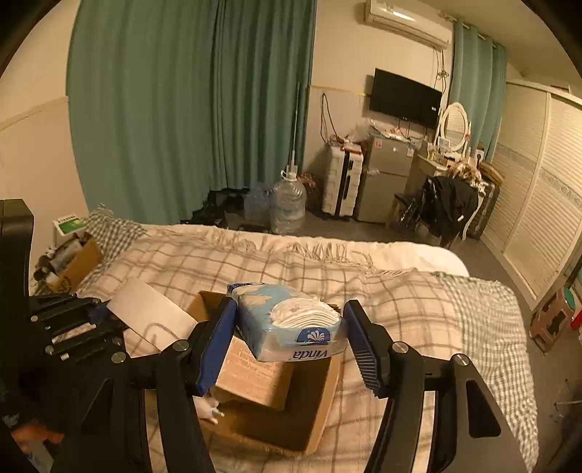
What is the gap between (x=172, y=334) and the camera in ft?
0.369

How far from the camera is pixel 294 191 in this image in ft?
5.384

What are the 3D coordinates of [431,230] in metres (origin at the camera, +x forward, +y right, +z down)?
(1.190, 0.871, -0.085)

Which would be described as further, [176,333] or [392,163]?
[392,163]

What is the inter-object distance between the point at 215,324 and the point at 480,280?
0.695 m

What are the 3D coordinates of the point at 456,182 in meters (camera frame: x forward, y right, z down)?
(1.030, 0.984, -0.366)

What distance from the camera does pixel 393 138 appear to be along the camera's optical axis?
5.234 ft

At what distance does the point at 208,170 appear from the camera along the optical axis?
6.762ft

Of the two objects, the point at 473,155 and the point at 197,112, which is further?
the point at 473,155

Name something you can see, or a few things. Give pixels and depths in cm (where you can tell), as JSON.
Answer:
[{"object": "bed", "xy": [418, 320], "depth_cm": 31.1}, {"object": "grey checked sheet", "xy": [487, 327]}, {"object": "open cardboard box", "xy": [317, 411], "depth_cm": 16.6}, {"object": "soft tissue pack", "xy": [287, 320], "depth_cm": 9.0}]

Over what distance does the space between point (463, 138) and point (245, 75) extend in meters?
2.305

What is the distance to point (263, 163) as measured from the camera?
2.159 m

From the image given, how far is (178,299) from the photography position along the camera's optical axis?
0.388 meters

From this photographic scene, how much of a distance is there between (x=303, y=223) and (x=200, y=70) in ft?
5.453

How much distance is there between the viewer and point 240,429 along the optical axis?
0.228m

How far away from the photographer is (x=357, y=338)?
0.086 m

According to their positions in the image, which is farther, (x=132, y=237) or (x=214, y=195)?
(x=214, y=195)

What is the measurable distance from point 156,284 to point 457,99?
2754 mm
